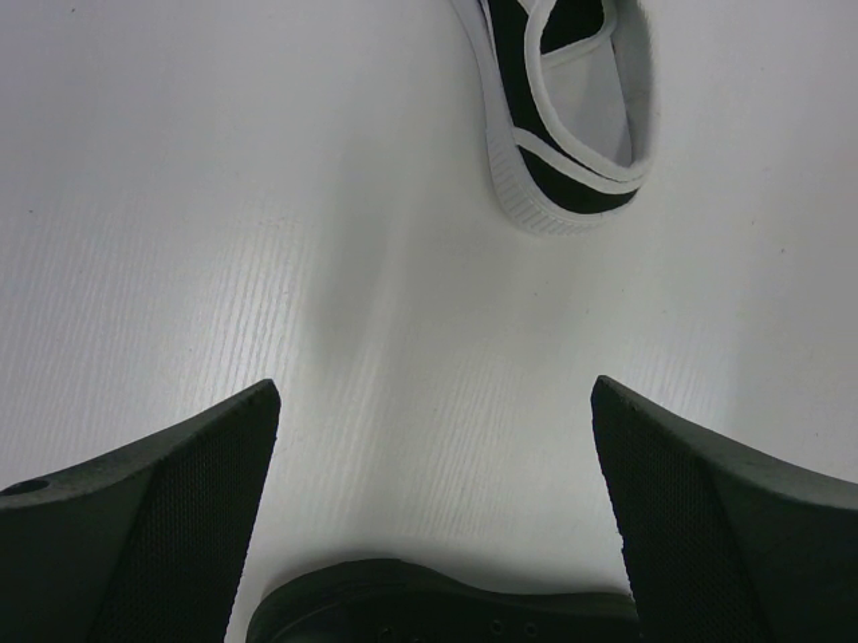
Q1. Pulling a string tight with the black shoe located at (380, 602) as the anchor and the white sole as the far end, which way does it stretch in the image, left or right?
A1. right

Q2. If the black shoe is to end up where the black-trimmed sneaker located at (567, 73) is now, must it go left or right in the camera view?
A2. right

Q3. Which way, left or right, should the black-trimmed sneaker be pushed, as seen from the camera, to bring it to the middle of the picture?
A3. left

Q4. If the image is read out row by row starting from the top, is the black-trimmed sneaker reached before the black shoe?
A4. yes

